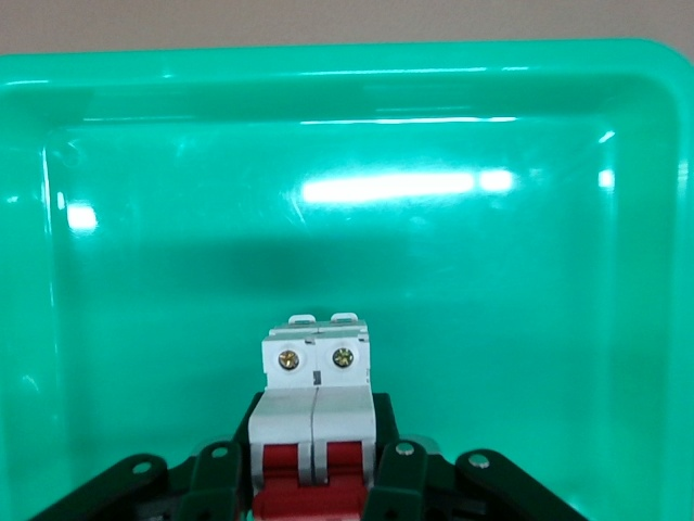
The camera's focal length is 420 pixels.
Query: From this vantage point, how far off is the breaker @ (316, 407)?
A. 21 centimeters
B. 5 centimeters
C. 13 centimeters
D. 8 centimeters
Result: C. 13 centimeters
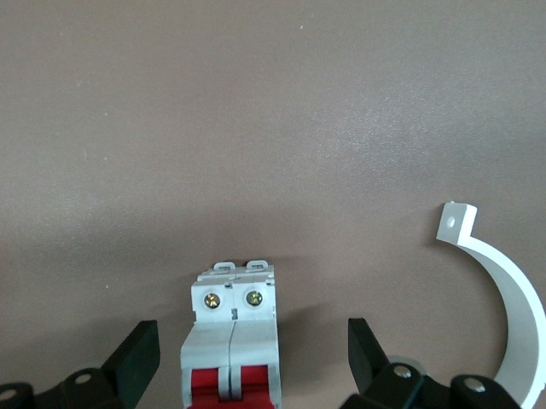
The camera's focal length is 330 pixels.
Query: From this vantage point, how far off is the circuit breaker @ (231, 342)?
A. 12 centimeters
B. 26 centimeters
C. 6 centimeters
Result: A. 12 centimeters
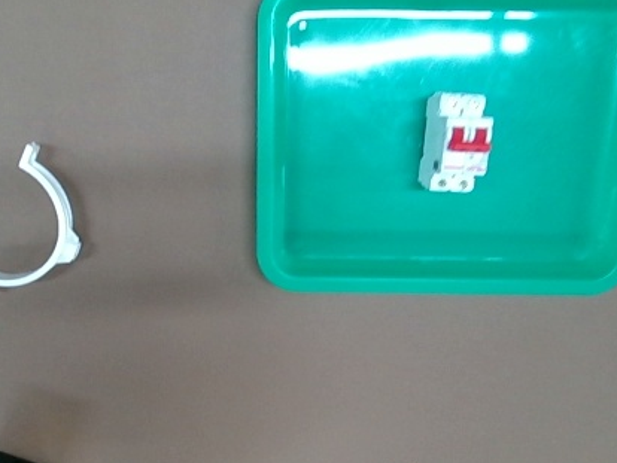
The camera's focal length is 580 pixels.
Query: From this vantage point, how far off is the spot at pixel (26, 136)?
A. 23 centimeters
B. 50 centimeters
C. 10 centimeters
D. 5 centimeters
Result: B. 50 centimeters
